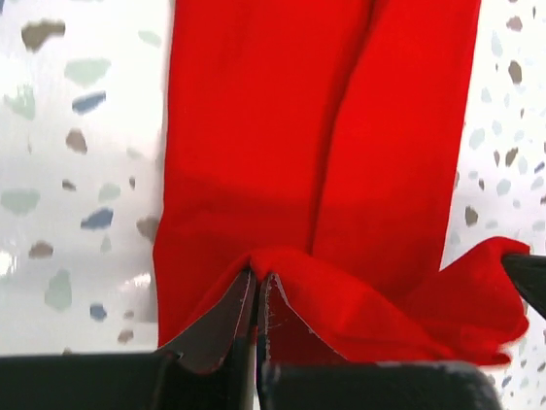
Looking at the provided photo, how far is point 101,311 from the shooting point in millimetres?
199

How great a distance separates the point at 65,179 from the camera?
0.185m

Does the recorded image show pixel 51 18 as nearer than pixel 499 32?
Yes

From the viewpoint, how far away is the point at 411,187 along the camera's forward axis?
277 millimetres

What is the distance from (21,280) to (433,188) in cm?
27.1

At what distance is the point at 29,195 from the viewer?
17.9 cm

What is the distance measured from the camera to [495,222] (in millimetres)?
331

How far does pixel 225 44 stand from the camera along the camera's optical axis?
20.7 cm

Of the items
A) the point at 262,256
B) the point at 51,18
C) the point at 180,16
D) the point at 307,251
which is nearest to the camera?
the point at 262,256

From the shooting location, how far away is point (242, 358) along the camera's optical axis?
0.074 metres

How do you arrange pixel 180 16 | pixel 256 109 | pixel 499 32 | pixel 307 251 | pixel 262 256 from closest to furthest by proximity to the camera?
pixel 262 256
pixel 180 16
pixel 256 109
pixel 307 251
pixel 499 32

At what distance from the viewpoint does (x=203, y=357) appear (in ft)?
0.232

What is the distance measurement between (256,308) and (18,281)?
140 millimetres

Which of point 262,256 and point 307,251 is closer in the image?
point 262,256

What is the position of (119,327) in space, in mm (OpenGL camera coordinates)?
(-84, -67, -204)

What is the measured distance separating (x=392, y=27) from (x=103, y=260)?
0.230 metres

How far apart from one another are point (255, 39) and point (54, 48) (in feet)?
0.330

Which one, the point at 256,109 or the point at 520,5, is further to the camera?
the point at 520,5

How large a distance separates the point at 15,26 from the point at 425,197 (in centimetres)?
26.6

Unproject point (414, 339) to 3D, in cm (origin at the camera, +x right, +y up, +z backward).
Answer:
(9.3, -8.8, -24.3)

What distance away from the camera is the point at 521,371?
38.1 cm

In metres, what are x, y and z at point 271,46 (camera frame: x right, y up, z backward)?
(-0.001, 0.091, -0.219)

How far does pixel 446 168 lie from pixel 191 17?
0.211 meters
